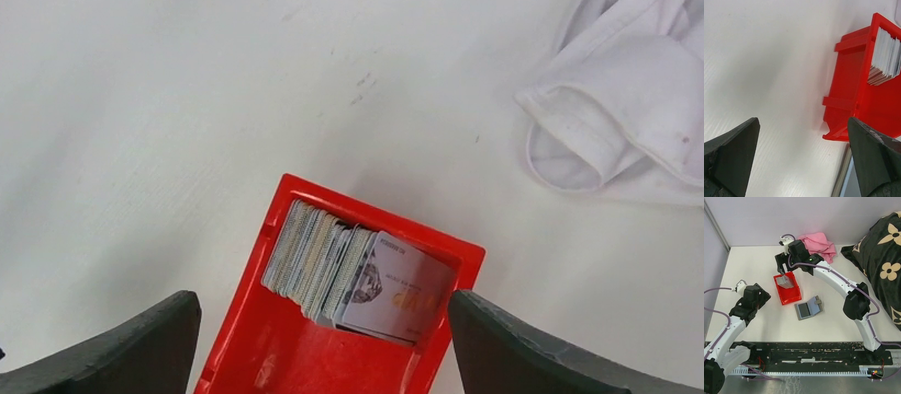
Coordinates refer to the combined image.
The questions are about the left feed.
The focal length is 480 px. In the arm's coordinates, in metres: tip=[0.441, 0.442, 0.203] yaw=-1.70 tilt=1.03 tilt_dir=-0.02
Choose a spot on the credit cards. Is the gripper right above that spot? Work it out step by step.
Credit cards: at (353, 271)
Where the gripper would land: (361, 302)
Gap right in the picture ≈ -0.003 m
Gap up in the picture ≈ 0.017 m
Picture right, in the arm's axes = (cos(yaw), sin(yaw)) = (cos(-1.70), sin(-1.70)) = (-0.129, -0.992)
Picture up, in the arm's axes = (-sin(yaw), cos(yaw)) = (0.992, -0.129)
Move = gap right · picture right + gap up · picture up = -0.003 · (-0.129, -0.992) + 0.017 · (0.992, -0.129) = (0.017, 0.001) m
Target = tip + move = (0.441, 0.442) + (0.017, 0.001) = (0.458, 0.443) m
Distance to move = √(0.017² + 0.001²) = 0.017 m
Lined up (within 0.02 m)? 0.017 < 0.02, so yes
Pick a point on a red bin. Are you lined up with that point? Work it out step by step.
Red bin: at (330, 392)
Where the gripper would land: (361, 302)
Gap right in the picture ≈ -0.029 m
Gap up in the picture ≈ -0.061 m
Picture right, in the arm's axes = (cos(yaw), sin(yaw)) = (cos(-1.70), sin(-1.70)) = (-0.129, -0.992)
Picture up, in the arm's axes = (-sin(yaw), cos(yaw)) = (0.992, -0.129)
Move = gap right · picture right + gap up · picture up = -0.029 · (-0.129, -0.992) + (-0.061) · (0.992, -0.129) = (-0.057, 0.037) m
Target = tip + move = (0.441, 0.442) + (-0.057, 0.037) = (0.384, 0.479) m
Distance to move = √((-0.057)² + 0.037²) = 0.068 m
Lined up (within 0.02 m)? 0.068 ≥ 0.02, so no
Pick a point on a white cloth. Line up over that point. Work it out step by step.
White cloth: at (666, 102)
Where the gripper would land: (361, 302)
Gap right in the picture ≈ 0.155 m
Gap up in the picture ≈ 0.101 m
Picture right, in the arm's axes = (cos(yaw), sin(yaw)) = (cos(-1.70), sin(-1.70)) = (-0.129, -0.992)
Picture up, in the arm's axes = (-sin(yaw), cos(yaw)) = (0.992, -0.129)
Move = gap right · picture right + gap up · picture up = 0.155 · (-0.129, -0.992) + 0.101 · (0.992, -0.129) = (0.080, -0.167) m
Target = tip + move = (0.441, 0.442) + (0.080, -0.167) = (0.521, 0.275) m
Distance to move = √(0.080² + (-0.167)²) = 0.185 m
Lined up before the move (within 0.02 m)? 0.185 ≥ 0.02, so no
